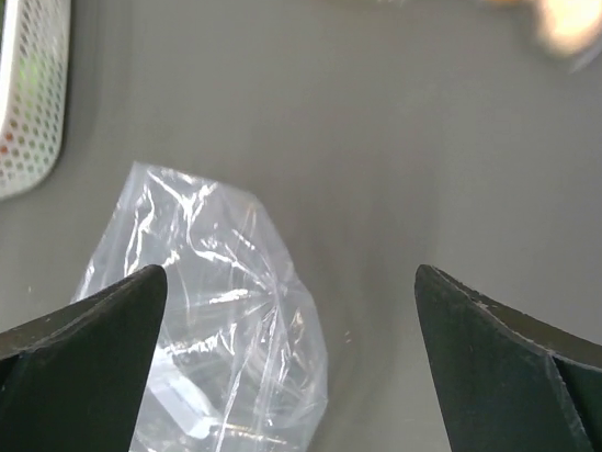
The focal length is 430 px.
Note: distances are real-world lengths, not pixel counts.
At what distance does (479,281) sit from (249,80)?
254 mm

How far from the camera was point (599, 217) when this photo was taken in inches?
11.21

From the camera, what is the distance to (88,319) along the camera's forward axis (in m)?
0.094

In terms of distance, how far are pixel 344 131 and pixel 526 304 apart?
0.603 ft

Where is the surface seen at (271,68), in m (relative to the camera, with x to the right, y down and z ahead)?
(-0.026, -0.140, 0.378)

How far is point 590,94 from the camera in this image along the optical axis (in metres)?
0.300

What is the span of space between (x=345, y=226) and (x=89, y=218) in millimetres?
247

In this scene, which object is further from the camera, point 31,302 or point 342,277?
point 31,302

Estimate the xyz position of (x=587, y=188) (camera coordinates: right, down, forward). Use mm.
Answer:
(195, -26, 290)

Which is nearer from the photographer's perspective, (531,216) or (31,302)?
(531,216)

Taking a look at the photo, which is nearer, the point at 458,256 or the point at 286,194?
the point at 458,256

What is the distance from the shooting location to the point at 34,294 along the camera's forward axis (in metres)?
0.407

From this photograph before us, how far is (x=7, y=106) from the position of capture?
34.0 cm

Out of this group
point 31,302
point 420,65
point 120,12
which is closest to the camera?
point 420,65

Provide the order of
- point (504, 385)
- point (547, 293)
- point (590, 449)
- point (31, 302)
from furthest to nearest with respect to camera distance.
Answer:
point (31, 302) → point (547, 293) → point (504, 385) → point (590, 449)

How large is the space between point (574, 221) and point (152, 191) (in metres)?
0.337

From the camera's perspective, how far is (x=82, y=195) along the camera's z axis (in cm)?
41.2

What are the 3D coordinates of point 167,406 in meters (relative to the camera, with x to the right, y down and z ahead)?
(-0.108, 0.146, 0.348)

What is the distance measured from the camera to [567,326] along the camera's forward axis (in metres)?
0.279

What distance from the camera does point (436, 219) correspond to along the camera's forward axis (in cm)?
31.5

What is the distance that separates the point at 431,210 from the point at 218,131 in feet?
0.643

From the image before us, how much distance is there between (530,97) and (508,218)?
3.66 inches

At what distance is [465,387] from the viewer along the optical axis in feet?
0.350
